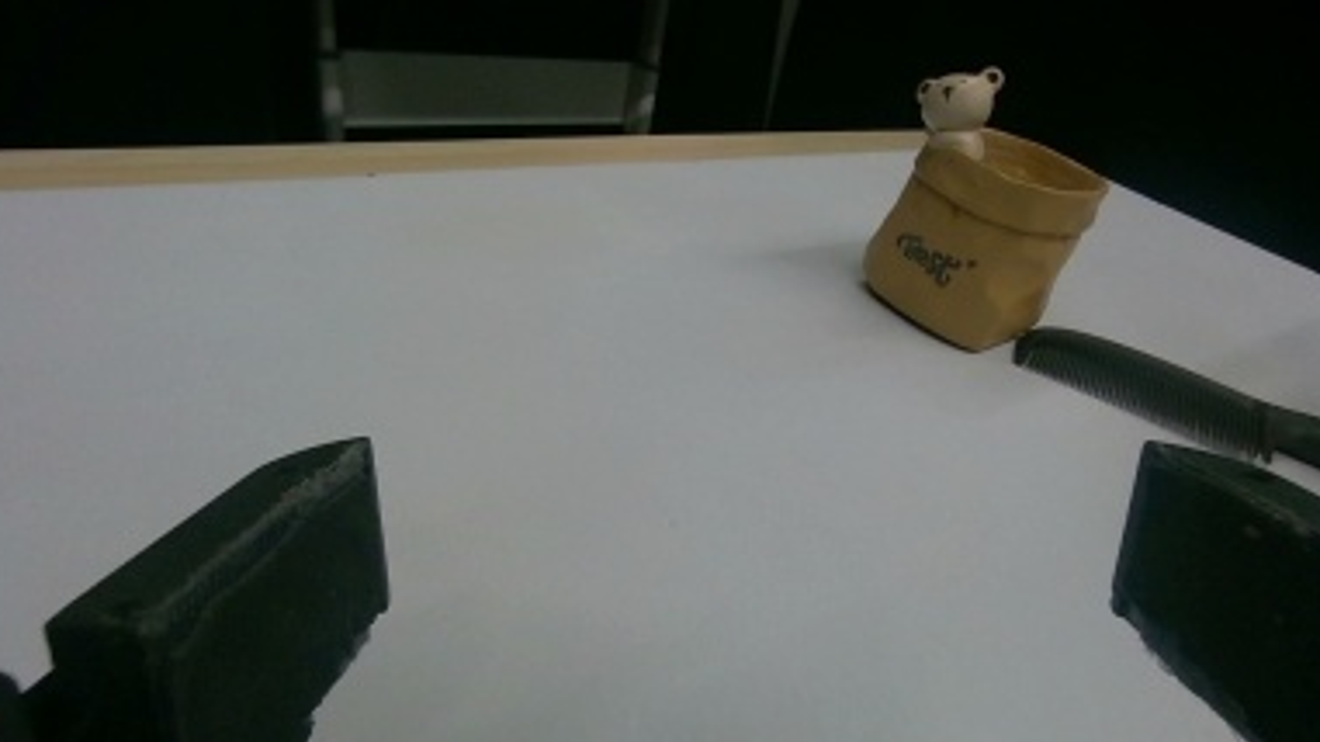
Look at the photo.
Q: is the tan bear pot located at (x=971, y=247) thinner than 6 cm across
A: Nope.
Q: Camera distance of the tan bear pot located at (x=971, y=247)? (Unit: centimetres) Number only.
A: 31.4
